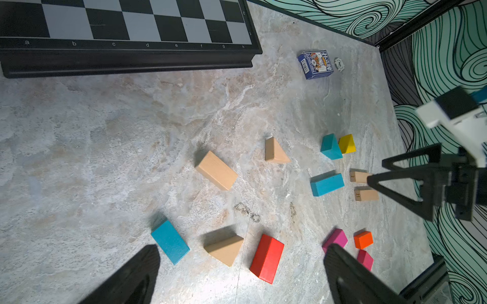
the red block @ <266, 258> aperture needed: 0.039 m
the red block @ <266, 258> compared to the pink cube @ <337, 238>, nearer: the red block
